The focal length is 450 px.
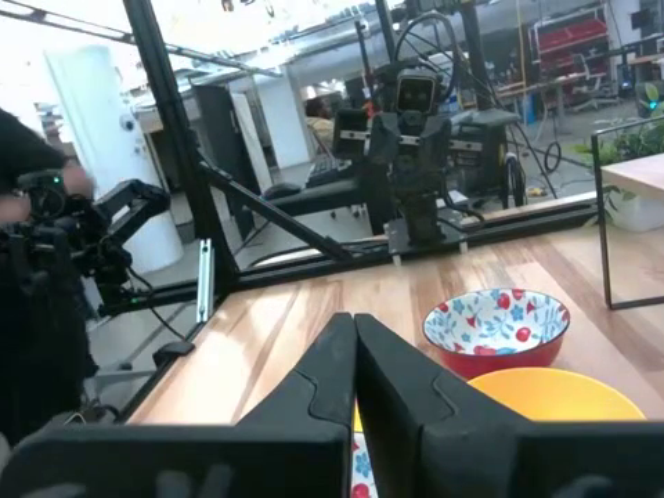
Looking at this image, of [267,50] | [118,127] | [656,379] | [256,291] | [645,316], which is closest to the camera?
[656,379]

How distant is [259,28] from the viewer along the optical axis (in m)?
3.961

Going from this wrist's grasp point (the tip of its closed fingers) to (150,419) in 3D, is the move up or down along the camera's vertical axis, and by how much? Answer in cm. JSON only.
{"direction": "down", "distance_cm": 16.6}

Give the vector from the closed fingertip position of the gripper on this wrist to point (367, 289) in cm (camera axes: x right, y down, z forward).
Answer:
(4.7, 4.2, 56.7)

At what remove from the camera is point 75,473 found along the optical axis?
36 mm

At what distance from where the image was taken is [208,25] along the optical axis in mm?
3935

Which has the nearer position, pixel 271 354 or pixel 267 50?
pixel 271 354

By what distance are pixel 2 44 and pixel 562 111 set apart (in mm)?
4600

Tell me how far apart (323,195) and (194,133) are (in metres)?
0.576

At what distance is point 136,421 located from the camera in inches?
18.78

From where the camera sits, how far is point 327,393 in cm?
6.6

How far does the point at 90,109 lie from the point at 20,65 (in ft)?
2.632

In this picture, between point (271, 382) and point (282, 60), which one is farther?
point (282, 60)

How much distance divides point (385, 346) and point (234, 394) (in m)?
0.437

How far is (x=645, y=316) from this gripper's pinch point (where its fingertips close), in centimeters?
45.0

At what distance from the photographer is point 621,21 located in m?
3.623

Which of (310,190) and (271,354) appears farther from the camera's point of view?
(310,190)

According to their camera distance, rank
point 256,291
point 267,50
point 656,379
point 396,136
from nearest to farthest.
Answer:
point 656,379 → point 396,136 → point 256,291 → point 267,50

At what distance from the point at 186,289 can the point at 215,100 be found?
10.311ft

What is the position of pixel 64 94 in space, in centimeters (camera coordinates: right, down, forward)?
(-204.4, -117.8, 331.6)

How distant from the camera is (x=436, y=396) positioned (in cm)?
6.6

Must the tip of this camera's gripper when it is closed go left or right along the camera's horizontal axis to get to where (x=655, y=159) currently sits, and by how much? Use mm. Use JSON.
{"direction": "right", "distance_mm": 280}

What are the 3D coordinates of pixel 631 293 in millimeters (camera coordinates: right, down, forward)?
(316, 48, 488)

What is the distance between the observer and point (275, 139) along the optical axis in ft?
13.765

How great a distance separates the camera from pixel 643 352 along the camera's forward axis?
39.7 cm

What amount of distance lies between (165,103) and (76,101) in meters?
3.287

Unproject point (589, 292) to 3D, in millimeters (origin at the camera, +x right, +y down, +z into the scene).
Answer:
(286, 49, 512)
